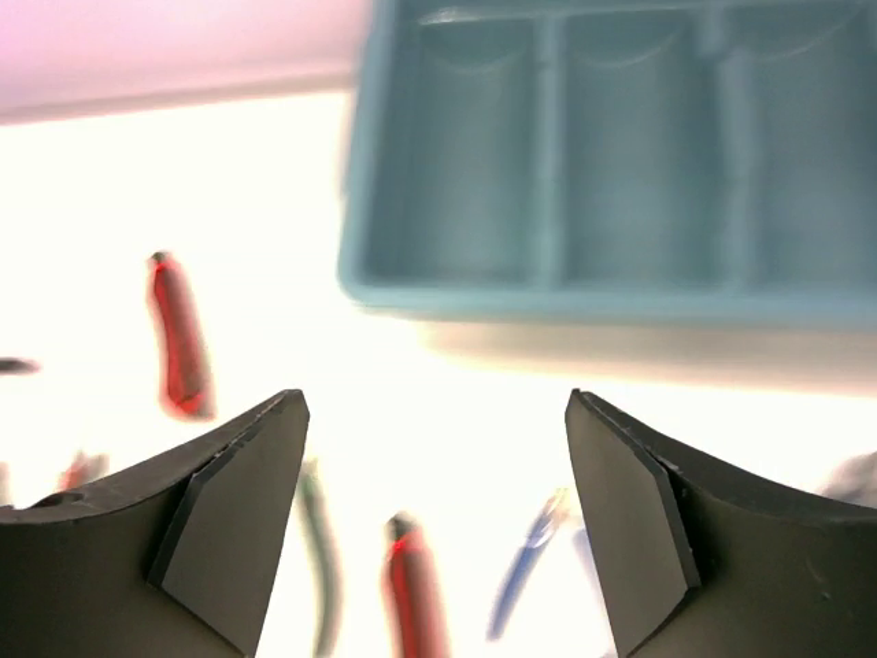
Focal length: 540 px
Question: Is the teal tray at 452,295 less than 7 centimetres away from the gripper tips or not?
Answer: no

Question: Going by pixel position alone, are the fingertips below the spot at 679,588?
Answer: no

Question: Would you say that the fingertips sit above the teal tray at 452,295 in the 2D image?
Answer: no

